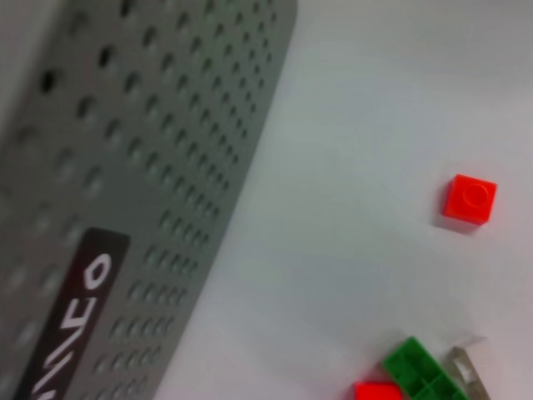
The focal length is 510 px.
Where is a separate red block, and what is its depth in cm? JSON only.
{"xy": [470, 195], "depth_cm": 19.6}
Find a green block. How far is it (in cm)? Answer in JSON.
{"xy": [415, 371], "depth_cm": 18.7}
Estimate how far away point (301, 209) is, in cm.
21.4
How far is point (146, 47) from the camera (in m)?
0.10
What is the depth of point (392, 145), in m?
0.21
